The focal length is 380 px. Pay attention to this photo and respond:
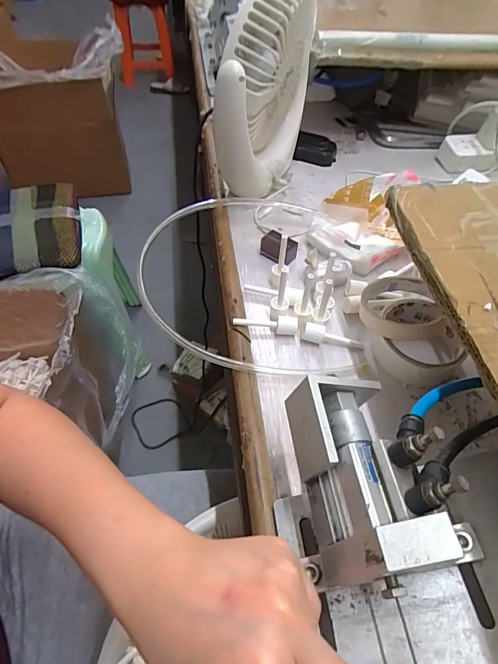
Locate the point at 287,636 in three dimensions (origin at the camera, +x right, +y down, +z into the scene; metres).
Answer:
(0.016, 0.122, 0.143)

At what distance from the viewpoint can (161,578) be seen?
17.4 centimetres

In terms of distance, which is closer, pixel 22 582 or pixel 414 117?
pixel 22 582

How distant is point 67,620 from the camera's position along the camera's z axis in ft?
1.123

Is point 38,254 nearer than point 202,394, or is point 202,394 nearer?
point 38,254

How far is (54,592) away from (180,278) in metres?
1.447

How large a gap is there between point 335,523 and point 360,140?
0.635 metres

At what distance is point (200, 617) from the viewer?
0.511ft

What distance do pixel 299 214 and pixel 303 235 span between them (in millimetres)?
49

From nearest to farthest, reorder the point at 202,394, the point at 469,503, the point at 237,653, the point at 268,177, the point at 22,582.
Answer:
the point at 237,653, the point at 469,503, the point at 22,582, the point at 268,177, the point at 202,394

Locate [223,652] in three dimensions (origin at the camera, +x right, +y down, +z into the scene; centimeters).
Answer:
(-1.0, 12.6, 14.1)

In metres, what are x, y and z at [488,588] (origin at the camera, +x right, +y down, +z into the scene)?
(0.139, 0.148, 0.204)

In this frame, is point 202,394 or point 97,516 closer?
point 97,516

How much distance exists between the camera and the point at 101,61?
1.472 m

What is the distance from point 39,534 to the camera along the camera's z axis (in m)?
0.372

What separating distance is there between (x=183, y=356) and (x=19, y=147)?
1.136 meters

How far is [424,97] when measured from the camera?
708 millimetres

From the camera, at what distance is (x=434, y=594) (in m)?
0.211

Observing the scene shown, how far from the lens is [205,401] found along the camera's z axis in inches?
42.94

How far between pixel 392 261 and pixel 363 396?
264 mm

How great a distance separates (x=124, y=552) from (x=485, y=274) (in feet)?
0.915

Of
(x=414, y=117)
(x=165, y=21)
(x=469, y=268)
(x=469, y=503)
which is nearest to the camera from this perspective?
(x=469, y=503)

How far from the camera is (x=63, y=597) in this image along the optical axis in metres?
0.349
